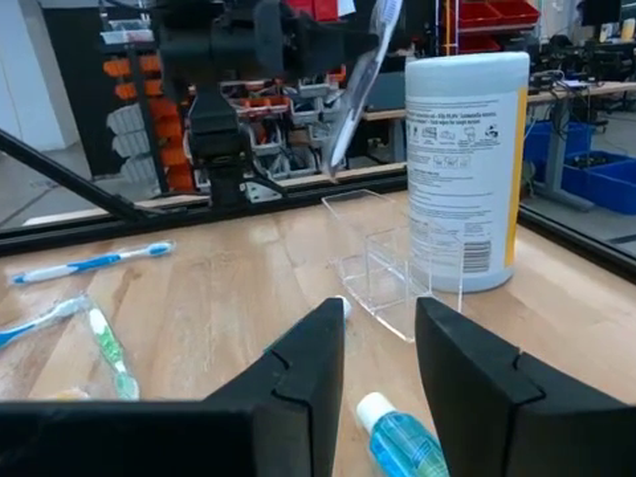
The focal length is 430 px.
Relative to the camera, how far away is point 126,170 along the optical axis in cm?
270.2

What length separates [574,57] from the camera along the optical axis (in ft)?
9.367

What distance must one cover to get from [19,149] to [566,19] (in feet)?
17.899

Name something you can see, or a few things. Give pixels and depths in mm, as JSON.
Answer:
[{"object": "small teal tube", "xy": [395, 437], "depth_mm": 240}]

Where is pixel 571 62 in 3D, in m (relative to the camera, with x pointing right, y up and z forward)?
(1.759, 1.217, 2.870)

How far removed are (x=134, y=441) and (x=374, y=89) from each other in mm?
2338

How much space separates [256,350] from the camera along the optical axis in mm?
365

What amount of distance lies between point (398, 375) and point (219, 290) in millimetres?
233

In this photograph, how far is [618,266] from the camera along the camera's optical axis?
0.404 meters

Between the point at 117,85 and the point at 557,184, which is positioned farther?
the point at 557,184

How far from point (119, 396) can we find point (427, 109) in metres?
0.331

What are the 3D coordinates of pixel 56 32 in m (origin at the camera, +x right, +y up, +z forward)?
(-2.142, 1.688, 3.586)

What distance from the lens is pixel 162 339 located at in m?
0.395

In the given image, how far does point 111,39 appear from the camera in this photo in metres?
2.416

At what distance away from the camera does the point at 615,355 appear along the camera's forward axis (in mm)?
307

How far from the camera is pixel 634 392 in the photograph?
274 millimetres

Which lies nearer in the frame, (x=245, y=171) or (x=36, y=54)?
(x=245, y=171)
